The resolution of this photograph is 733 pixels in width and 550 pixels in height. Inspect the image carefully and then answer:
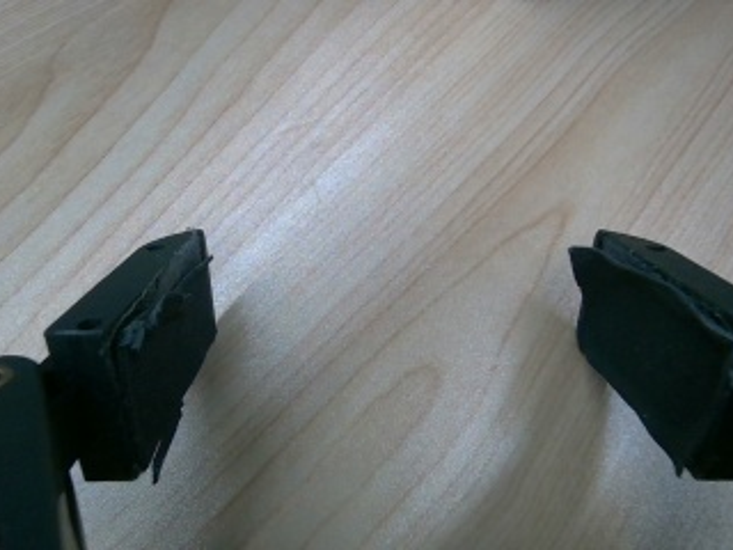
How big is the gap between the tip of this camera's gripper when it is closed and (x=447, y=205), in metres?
0.021

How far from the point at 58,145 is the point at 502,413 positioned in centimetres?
12.1

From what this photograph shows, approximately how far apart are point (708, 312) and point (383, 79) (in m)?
0.097

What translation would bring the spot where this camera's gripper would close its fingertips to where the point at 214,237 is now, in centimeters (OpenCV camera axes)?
(-3.8, -0.4, 0.3)

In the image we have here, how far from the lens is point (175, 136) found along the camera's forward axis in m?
0.123

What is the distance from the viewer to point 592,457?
0.304 ft

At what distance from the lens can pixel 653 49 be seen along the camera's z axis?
0.138 m

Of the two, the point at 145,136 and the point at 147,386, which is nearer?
the point at 147,386

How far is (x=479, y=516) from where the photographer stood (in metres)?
0.088

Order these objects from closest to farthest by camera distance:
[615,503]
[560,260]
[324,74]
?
[615,503] → [560,260] → [324,74]

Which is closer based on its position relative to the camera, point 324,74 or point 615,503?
point 615,503

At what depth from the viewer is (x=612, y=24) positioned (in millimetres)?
142

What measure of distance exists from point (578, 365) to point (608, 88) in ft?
0.255

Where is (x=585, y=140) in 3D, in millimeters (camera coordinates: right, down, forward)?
(54, -33, 124)

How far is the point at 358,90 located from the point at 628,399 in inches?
3.77

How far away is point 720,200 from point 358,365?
0.308ft

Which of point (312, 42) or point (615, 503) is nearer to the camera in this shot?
point (615, 503)

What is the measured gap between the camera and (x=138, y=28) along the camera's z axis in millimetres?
139

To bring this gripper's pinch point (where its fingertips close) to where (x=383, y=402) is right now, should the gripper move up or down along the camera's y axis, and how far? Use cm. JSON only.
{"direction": "down", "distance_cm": 2.9}

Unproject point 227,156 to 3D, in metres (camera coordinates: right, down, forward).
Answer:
(-0.034, -0.029, 0.121)

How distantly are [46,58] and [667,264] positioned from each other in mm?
156

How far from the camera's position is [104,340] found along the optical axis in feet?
0.198

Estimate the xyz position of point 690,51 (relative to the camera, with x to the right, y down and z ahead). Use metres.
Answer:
(0.090, -0.062, 0.138)

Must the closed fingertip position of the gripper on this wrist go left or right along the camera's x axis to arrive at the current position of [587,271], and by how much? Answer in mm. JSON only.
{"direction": "right", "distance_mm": 35}

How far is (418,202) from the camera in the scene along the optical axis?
11.6 cm

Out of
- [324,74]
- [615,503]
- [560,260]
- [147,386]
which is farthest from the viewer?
[324,74]

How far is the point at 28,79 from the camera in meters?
0.130
